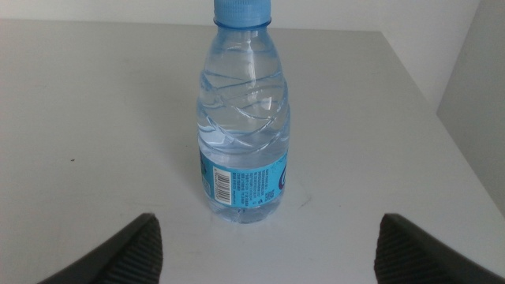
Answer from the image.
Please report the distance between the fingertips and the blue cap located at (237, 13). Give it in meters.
0.12m

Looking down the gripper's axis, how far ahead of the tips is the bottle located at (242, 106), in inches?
4in

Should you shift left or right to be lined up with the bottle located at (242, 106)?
left

